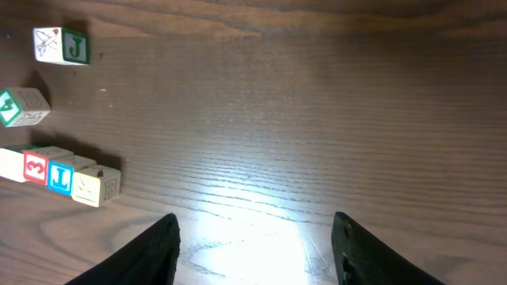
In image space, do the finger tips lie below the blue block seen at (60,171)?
Yes.
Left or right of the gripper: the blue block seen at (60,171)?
The answer is left.
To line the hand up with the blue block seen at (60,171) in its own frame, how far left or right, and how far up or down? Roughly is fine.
Move the gripper 19 centimetres to the left and 6 centimetres down.
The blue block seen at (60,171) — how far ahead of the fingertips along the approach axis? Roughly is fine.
14 centimetres more.
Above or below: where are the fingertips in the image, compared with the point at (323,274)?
The fingertips appear above the point at (323,274) in the image.
